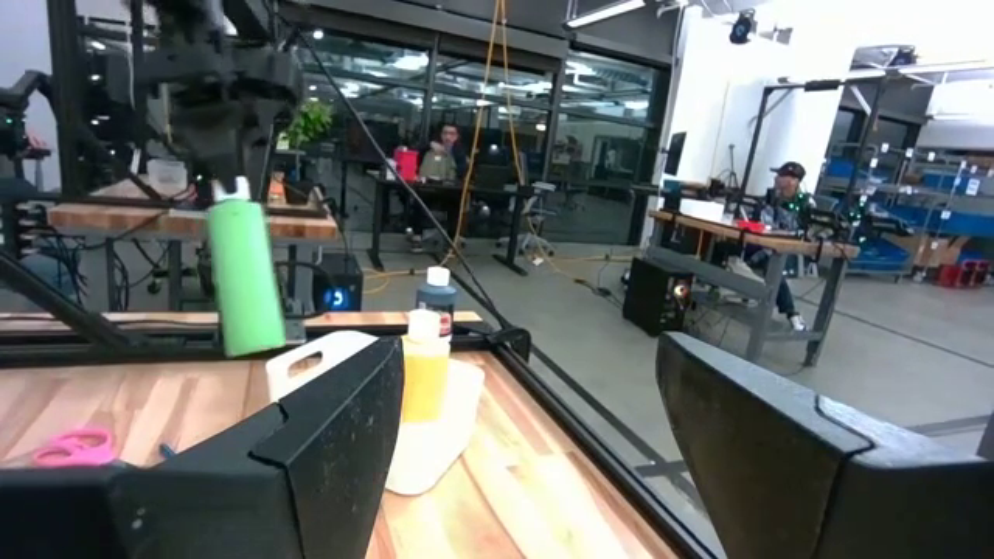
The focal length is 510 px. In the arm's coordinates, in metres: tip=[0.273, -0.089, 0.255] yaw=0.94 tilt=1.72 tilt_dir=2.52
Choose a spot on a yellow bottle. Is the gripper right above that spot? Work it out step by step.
Yellow bottle: at (426, 347)
Spot straight below the gripper: below the picture
Offset right in the picture ≈ -0.059 m
Offset up in the picture ≈ 0.311 m
Picture right, in the arm's axes = (cos(yaw), sin(yaw)) = (cos(0.94), sin(0.94)) = (0.590, 0.808)
Picture up, in the arm's axes = (-sin(yaw), cos(yaw)) = (-0.808, 0.590)
Move = offset right * picture right + offset up * picture up = -0.059 * (0.590, 0.808) + 0.311 * (-0.808, 0.590) = (-0.286, 0.136) m
Goal = tip + move = (0.273, -0.089) + (-0.286, 0.136) = (-0.013, 0.047) m
Distance to move = sqrt((-0.286)^2 + 0.136^2) = 0.317 m
Lined up (within 0.02 m)? 0.317 >= 0.02, so no
